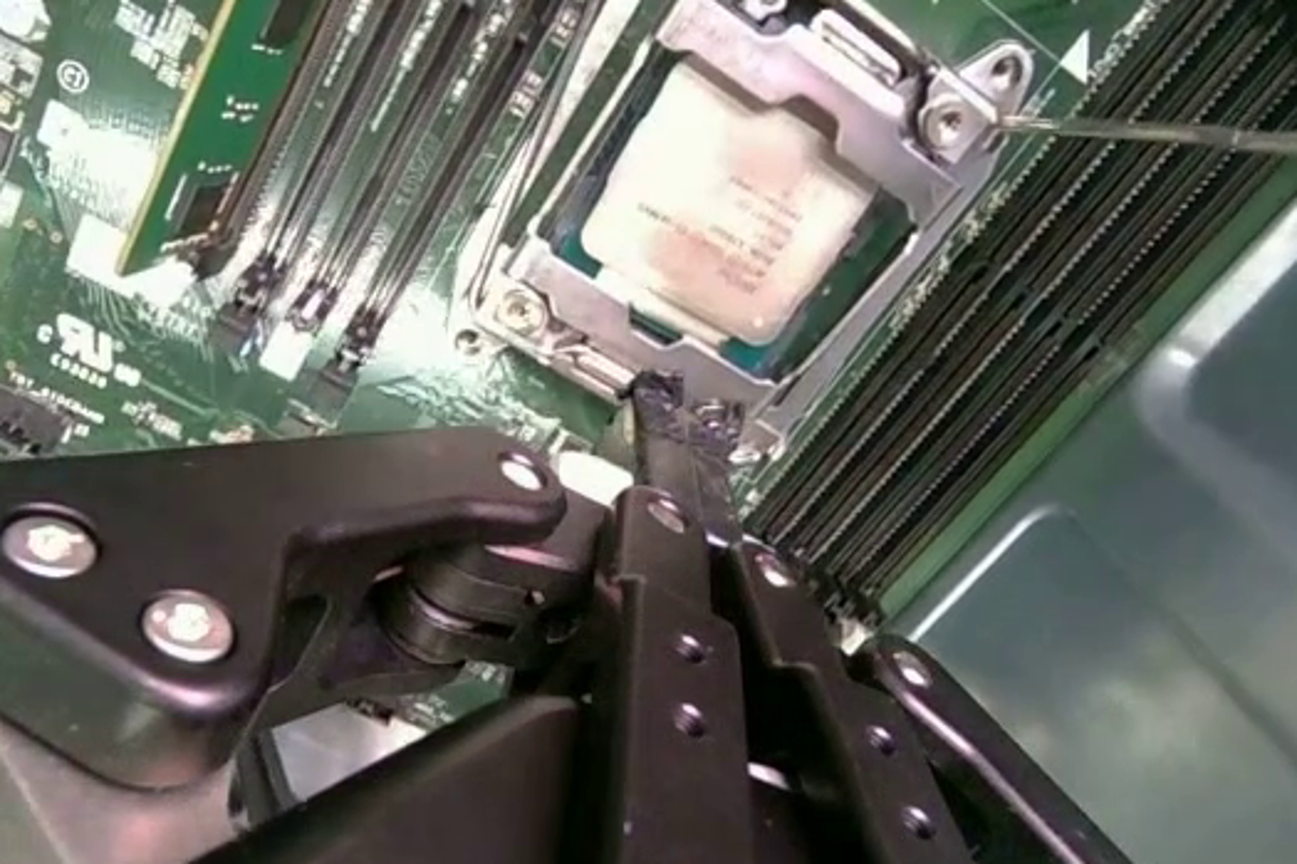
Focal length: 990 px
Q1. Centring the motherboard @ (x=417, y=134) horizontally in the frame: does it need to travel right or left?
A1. Right

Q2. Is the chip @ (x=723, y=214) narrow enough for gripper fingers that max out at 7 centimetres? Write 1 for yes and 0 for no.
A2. 1

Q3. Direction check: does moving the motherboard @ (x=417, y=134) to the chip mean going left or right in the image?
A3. Right

